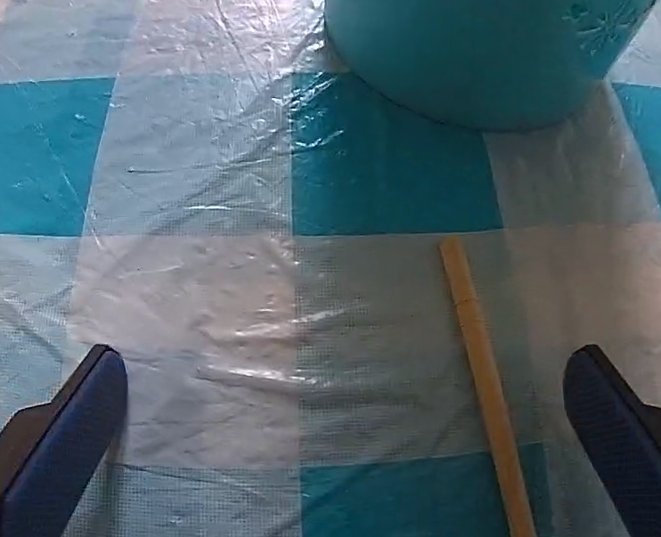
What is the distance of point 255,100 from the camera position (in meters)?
0.162

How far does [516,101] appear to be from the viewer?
148mm

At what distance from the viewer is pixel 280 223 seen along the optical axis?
14.6 cm

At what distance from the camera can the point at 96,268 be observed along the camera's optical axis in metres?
0.137

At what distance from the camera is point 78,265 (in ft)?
0.450

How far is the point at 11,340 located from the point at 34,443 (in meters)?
0.059

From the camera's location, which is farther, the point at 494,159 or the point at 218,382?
the point at 494,159

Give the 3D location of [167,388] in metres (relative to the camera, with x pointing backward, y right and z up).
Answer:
(-0.126, -0.039, -0.029)

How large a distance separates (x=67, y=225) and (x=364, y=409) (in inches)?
3.69

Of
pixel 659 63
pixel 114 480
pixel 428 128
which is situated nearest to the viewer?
pixel 114 480

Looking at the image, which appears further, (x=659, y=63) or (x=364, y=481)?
(x=659, y=63)

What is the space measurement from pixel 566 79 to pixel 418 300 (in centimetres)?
7.6

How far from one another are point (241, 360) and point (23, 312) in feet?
0.200

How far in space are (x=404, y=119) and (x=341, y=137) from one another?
21 mm

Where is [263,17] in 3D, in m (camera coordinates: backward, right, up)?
(-0.178, -0.024, 0.087)

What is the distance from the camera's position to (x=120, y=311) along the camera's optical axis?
133mm

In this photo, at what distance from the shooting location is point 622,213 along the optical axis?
6.02 inches

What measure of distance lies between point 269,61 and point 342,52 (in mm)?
24

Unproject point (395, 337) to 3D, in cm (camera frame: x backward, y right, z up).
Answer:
(-13.4, 1.6, -1.7)

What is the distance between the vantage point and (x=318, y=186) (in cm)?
15.1

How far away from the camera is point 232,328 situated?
13.4 centimetres

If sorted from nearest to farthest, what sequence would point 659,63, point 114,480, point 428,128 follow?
1. point 114,480
2. point 428,128
3. point 659,63
